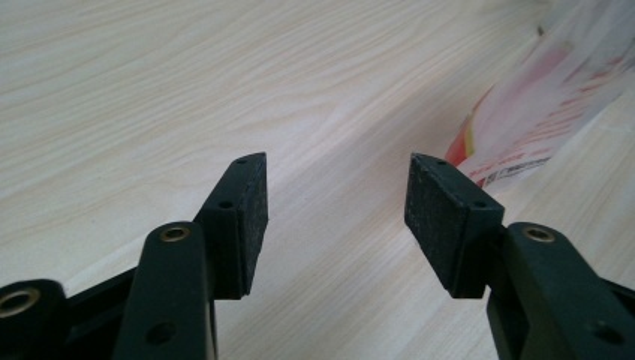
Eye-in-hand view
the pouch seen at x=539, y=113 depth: 138 mm
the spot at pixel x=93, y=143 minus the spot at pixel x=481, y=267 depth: 108 mm
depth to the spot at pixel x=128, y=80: 218 mm
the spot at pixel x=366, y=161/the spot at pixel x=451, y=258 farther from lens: the spot at pixel x=366, y=161
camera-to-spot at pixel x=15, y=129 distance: 189 mm
